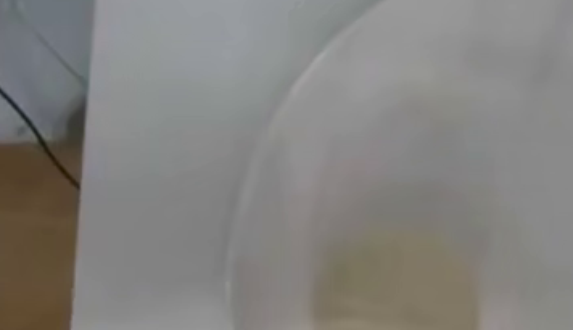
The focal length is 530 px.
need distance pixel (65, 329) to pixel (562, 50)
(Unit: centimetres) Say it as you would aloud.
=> one hundred three centimetres
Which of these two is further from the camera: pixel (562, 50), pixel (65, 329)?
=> pixel (65, 329)
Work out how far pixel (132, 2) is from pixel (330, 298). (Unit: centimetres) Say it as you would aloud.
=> seventeen centimetres
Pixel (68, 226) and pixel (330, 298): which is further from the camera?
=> pixel (68, 226)
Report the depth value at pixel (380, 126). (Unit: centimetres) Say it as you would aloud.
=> twenty-five centimetres
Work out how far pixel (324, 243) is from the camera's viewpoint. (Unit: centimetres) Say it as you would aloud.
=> twenty-five centimetres
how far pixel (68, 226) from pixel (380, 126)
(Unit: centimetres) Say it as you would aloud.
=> ninety-two centimetres
